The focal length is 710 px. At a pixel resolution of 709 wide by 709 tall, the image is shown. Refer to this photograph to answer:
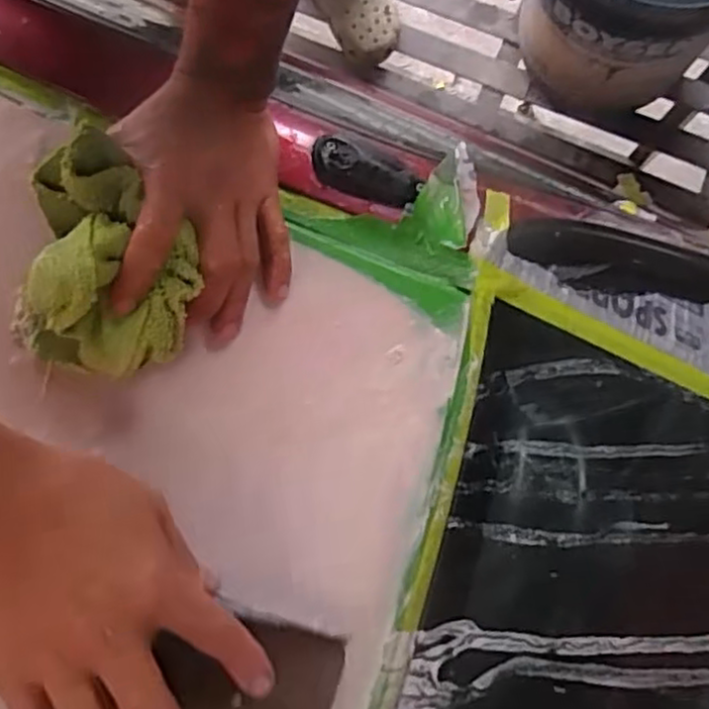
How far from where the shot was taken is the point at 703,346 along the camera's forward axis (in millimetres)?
572

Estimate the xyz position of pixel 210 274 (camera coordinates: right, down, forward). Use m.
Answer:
(-0.077, -0.044, 0.380)

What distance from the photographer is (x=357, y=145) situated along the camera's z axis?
44.9cm

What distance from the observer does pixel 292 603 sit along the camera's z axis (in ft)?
1.320

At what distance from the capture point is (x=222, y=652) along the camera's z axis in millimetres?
365

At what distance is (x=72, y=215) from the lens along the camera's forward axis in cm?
37.5

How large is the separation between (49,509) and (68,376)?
0.094 meters

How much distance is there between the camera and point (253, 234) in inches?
15.91

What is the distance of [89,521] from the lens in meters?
0.340

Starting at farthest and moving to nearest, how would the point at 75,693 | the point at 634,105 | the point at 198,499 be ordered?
the point at 634,105 > the point at 198,499 > the point at 75,693

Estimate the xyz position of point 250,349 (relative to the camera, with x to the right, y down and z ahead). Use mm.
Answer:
(-62, -5, 426)

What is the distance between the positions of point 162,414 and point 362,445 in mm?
116

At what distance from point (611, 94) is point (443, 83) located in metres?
0.266

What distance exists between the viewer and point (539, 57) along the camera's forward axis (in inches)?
41.58

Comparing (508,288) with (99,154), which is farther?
(508,288)

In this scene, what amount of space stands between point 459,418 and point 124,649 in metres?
0.216

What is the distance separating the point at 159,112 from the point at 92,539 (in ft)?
0.734

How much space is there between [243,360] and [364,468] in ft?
0.310

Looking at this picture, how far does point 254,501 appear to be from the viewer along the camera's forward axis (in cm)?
40.9

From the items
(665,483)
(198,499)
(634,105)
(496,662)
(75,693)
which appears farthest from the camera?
(634,105)

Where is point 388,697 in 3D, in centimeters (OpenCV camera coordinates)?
(1.8, 18.2, 41.9)

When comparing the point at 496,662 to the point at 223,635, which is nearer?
the point at 223,635

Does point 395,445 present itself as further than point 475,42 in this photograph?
No
